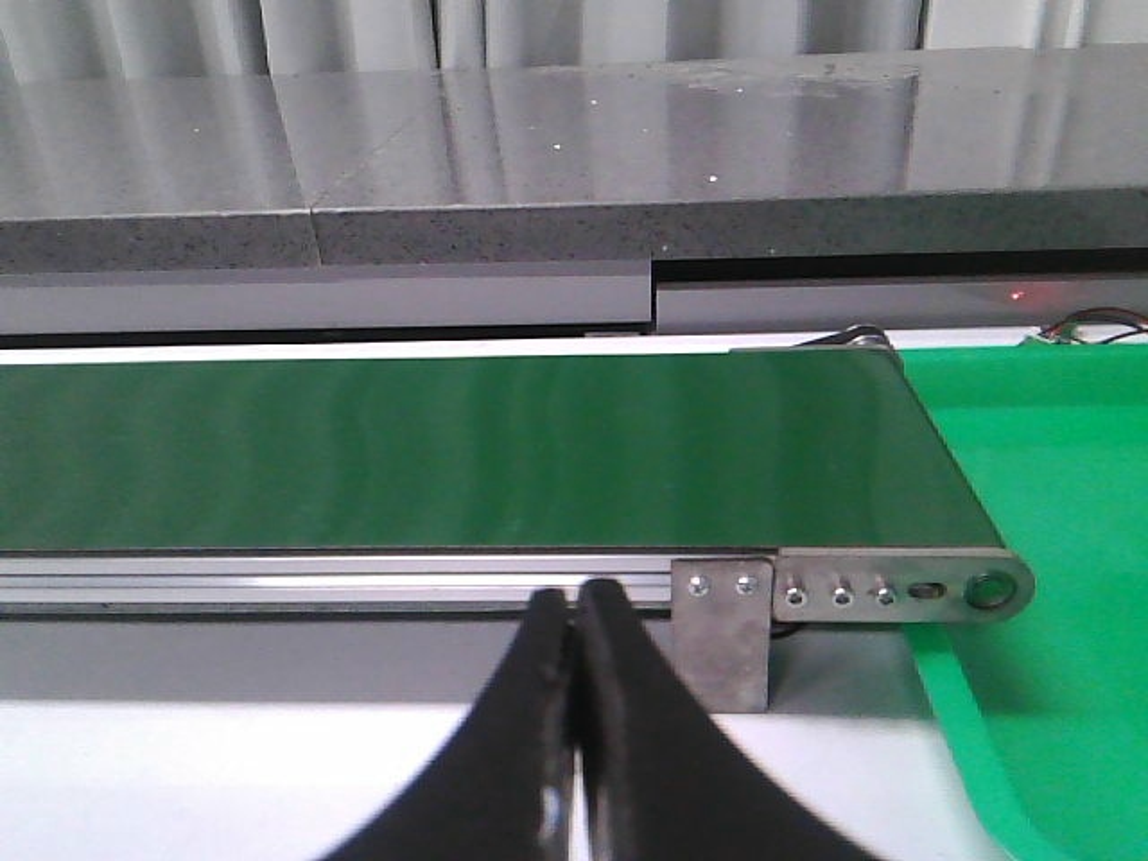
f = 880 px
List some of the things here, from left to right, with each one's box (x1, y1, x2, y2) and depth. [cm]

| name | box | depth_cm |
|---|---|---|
| dark green panel | [0, 348, 999, 551] | 34.4 |
| silver metal rail | [0, 549, 1035, 622] | 29.0 |
| silver metal bracket | [671, 558, 773, 712] | 30.0 |
| black cable | [796, 325, 893, 348] | 58.1 |
| bright green mat | [904, 346, 1148, 861] | 31.1 |

